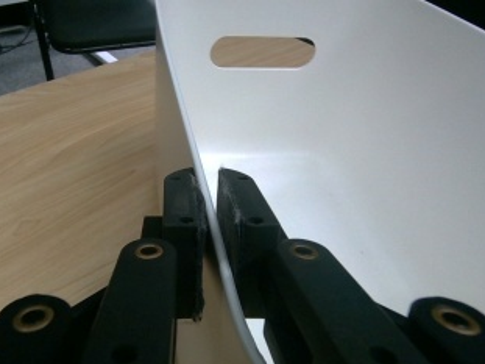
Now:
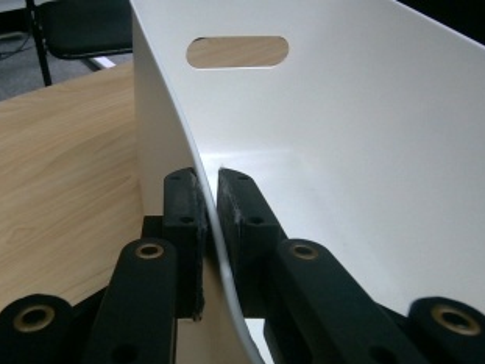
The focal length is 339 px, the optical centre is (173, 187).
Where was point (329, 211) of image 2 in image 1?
[332, 207]
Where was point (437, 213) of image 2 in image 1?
[440, 209]
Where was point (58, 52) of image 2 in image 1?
[60, 46]
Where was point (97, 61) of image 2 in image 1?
[99, 56]
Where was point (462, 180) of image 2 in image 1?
[465, 176]
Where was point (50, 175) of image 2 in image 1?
[55, 169]
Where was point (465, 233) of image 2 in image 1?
[467, 229]
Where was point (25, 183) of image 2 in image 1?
[30, 176]
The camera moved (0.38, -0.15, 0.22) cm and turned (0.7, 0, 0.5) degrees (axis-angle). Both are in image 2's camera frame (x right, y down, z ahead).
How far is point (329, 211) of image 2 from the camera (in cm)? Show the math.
Match in image 1: (332, 207)
Lens distortion: small
With the camera's turn undone = (332, 207) rotated by (-0.7, 0, -0.5) degrees = (332, 210)
Disparity in x = 332 - 329 = 3 px, too small to triangulate
Depth ≈ 27.5 cm
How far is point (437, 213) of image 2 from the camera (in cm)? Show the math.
Match in image 1: (440, 209)
Lens distortion: small
With the camera's turn undone = (440, 209) rotated by (-0.7, 0, -0.5) degrees = (440, 211)
Disparity in x = 440 - 437 = 3 px, too small to triangulate
Depth ≈ 21.5 cm
